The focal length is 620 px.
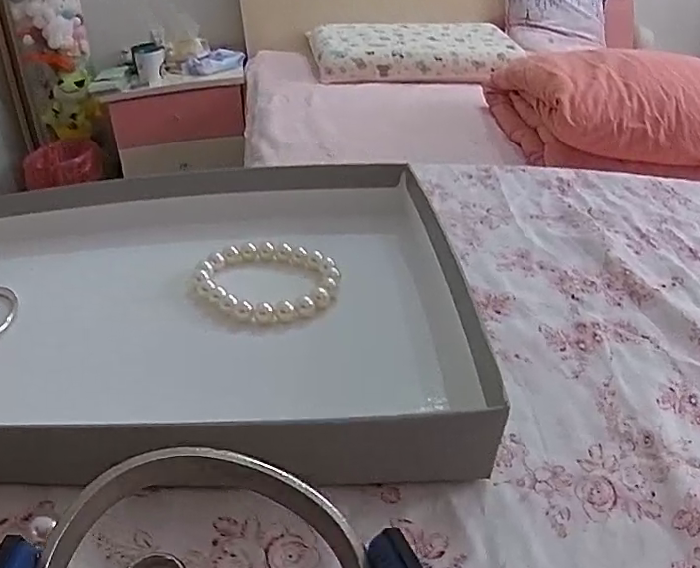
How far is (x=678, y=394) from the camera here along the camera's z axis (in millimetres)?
249

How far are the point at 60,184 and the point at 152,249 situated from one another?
5.611ft

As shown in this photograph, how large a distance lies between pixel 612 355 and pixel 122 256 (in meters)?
0.265

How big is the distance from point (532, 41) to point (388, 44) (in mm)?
523

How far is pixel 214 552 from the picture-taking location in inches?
7.04

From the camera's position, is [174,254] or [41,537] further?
[174,254]

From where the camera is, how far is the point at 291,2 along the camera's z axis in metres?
1.992

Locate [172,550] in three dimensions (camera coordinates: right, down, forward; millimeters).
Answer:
(-55, 86, 179)

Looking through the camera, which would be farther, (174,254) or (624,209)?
(624,209)

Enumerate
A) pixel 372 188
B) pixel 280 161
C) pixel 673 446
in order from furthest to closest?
pixel 280 161 > pixel 372 188 > pixel 673 446

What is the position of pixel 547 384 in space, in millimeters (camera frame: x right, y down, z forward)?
(86, 39, 252)

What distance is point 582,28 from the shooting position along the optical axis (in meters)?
1.986

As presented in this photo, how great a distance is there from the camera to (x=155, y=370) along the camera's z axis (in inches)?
9.96

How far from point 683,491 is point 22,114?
7.952 ft

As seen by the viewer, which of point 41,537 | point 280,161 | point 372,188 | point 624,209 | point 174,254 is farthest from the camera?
point 280,161

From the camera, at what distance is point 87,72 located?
194.1cm

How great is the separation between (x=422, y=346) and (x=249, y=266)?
0.106 metres

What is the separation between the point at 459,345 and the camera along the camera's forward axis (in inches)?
9.83

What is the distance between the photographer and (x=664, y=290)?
318 mm

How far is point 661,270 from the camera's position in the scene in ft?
1.109

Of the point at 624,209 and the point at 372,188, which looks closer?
the point at 372,188

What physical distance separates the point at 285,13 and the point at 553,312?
1984 mm

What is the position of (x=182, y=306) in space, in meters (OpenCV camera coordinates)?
(-0.081, 0.010, 0.292)
